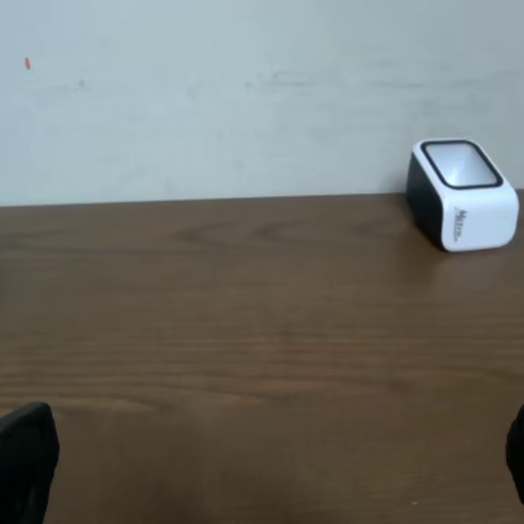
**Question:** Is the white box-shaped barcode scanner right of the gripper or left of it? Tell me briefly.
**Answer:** Right, judging by the image.

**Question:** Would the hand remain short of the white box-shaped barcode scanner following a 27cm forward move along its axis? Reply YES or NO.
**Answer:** YES

